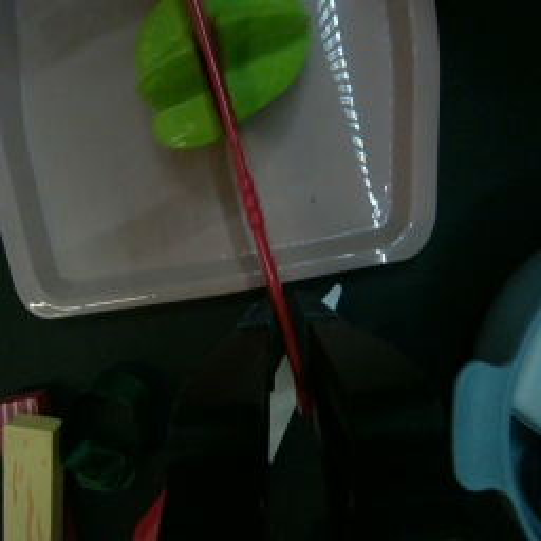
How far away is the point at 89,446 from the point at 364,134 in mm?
196

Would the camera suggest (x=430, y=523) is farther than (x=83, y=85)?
No

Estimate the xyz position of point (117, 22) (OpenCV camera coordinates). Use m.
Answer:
(-0.081, -0.099, 0.173)

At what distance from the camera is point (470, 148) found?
0.17 m

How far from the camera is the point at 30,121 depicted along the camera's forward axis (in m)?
0.18

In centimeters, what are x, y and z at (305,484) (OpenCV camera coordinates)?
(2.0, 8.9, 18.4)

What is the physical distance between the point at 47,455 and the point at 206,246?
113 mm

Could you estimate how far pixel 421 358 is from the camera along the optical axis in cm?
17.7

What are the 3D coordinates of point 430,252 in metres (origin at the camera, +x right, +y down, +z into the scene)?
(0.084, -0.007, 0.173)

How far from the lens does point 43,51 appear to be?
0.17 m

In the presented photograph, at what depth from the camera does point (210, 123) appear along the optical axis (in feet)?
0.48

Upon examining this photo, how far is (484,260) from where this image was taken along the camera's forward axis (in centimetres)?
17.2

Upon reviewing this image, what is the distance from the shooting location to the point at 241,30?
5.23 inches

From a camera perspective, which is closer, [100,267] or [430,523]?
[430,523]

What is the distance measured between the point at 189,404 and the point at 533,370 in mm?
148

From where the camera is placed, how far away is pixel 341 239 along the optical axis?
0.565ft

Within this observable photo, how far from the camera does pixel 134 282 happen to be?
17.6 cm

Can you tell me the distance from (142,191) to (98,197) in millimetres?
25

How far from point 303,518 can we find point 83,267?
0.16 metres

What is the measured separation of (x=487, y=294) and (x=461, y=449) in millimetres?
73
